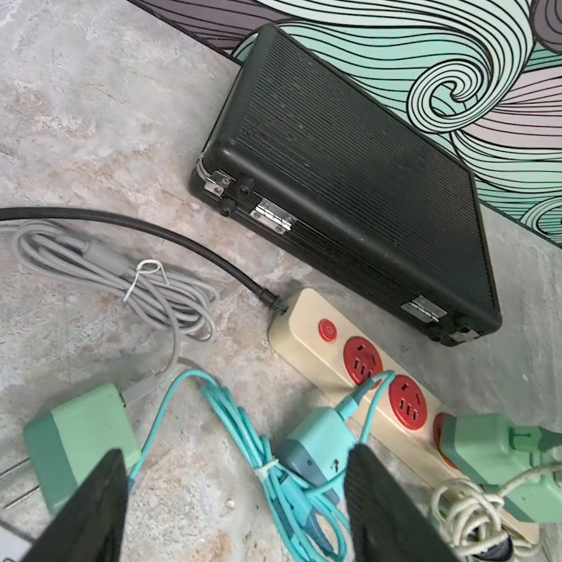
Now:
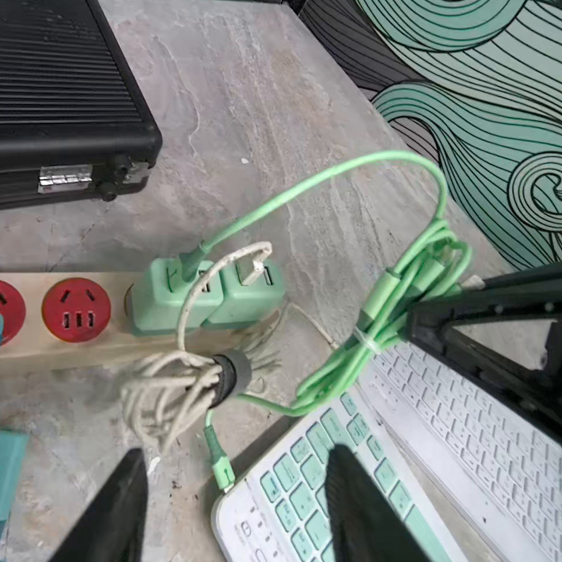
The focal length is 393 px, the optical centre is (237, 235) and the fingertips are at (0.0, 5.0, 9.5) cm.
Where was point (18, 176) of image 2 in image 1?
[403, 291]
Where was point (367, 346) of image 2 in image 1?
out of view
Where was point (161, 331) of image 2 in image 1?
[472, 471]
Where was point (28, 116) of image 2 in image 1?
[432, 262]
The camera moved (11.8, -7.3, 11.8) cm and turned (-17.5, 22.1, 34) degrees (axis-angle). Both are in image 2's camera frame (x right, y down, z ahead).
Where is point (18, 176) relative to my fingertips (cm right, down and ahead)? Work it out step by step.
Match in image 1: (403, 291)
Lens distortion: small
Without the rotation = (403, 291) rotated by (17.5, -22.1, -34) degrees = (220, 121)
Parallax in x = 220 − 18 = 202 px
Pixels from centre = 220 − 237 = -17 px
Depth = (focal length × move right − pixels from centre × move ahead) ÷ parallax = (393 × 11.8 − (-17) × 11.8) ÷ 202 = (4637.4 − (-200.6)) ÷ 202 = 4838 ÷ 202 = 24.0 cm
Right of the camera ≈ -13.4 cm
Down from the camera ≈ -3.4 cm
Offset = (right, down, depth) − fingertips = (-13.4, -3.4, 24.0) − (0.0, 5.0, 9.5) = (-13.4, -8.4, 14.5) cm
Between the fingers? no
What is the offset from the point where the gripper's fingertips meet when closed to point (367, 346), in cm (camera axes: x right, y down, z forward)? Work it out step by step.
Match in image 1: out of view, so can't triangulate
Depth by eye ≈ 17.6 cm
Right of the camera ≈ 5.8 cm
Down from the camera ≈ 4.7 cm
Offset = (right, down, depth) − fingertips = (5.8, 4.7, 17.6) − (0.0, 5.0, 9.5) = (5.8, -0.3, 8.1) cm
Between the fingers? no
